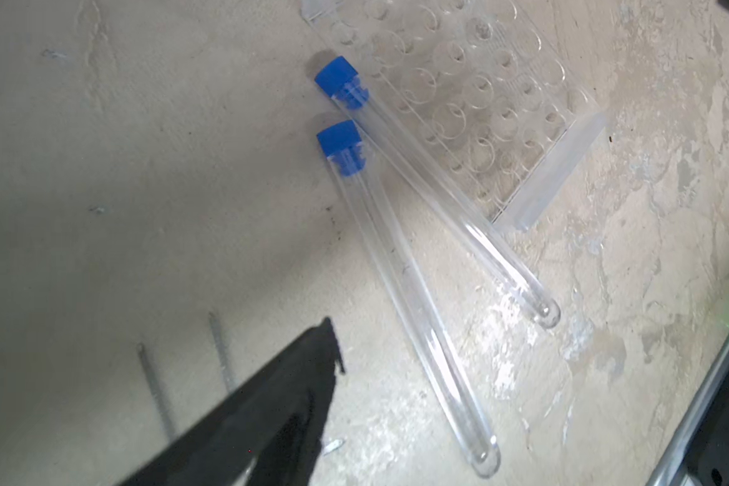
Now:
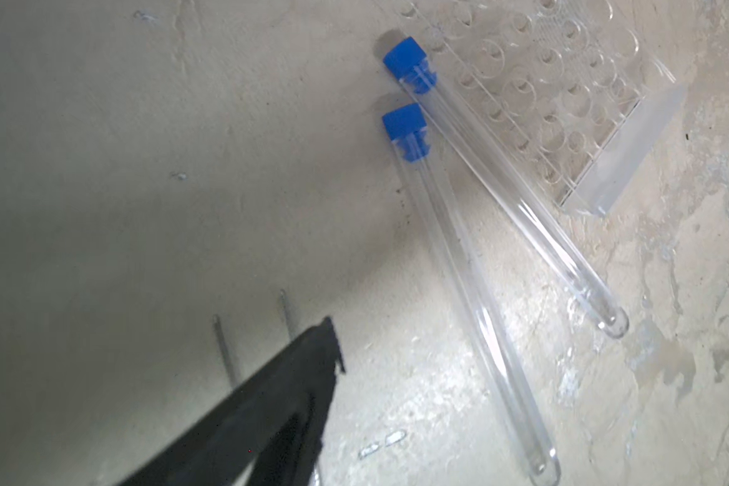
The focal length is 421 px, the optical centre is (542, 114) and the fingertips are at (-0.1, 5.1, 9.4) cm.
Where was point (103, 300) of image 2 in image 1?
[17, 338]
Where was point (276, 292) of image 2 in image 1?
[204, 316]
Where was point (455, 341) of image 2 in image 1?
[391, 347]
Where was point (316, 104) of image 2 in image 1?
[242, 128]
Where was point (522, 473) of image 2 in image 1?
[463, 464]
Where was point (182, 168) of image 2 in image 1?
[100, 202]
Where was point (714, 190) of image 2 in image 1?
[637, 187]
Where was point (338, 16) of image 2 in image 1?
[261, 44]
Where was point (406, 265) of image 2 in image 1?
[338, 279]
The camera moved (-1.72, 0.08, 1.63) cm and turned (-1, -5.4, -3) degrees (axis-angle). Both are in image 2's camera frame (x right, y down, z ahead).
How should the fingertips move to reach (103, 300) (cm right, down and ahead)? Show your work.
In image 1: (17, 338)
Lens distortion: small, but non-square pixels can throw off triangulation
Estimated depth ≈ 13.3 cm
Right of the camera ≈ -13.9 cm
Down from the camera ≈ 5.5 cm
Offset = (right, down, depth) − fingertips = (-13.9, 5.5, 13.3) − (-0.1, 5.1, 9.4) = (-13.8, 0.4, 3.9) cm
Between the fingers? no
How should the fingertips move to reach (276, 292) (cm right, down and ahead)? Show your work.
In image 1: (204, 316)
Lens distortion: small
Without the rotation = (204, 316) rotated by (1, 5.4, 3) degrees = (258, 278)
Shift in x = 258 − 276 = -18 px
Pixels from centre = 258 − 542 = -284 px
Depth = (focal length × move right − pixels from centre × move ahead) ÷ shift = (421 × (-1.72) − (-284) × 1.63) ÷ (-18) = (-724.12 − (-462.92)) ÷ (-18) = -261.2 ÷ (-18) = 14.5 cm
Right of the camera ≈ -9.2 cm
Down from the camera ≈ 5.8 cm
Offset = (right, down, depth) − fingertips = (-9.2, 5.8, 14.5) − (-0.1, 5.1, 9.4) = (-9.1, 0.7, 5.1) cm
Between the fingers? no
